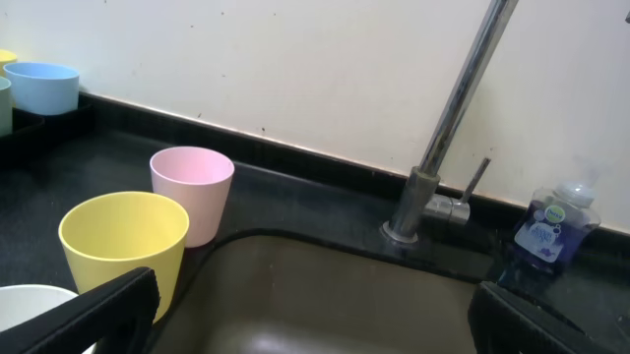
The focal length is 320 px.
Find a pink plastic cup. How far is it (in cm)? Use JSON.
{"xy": [191, 170], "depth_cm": 34.5}
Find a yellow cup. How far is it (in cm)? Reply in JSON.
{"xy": [123, 229], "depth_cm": 26.4}
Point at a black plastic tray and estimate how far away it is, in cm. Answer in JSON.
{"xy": [40, 131], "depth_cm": 39.0}
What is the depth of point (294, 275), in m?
0.327
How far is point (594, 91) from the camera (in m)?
0.426
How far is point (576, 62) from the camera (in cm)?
41.3
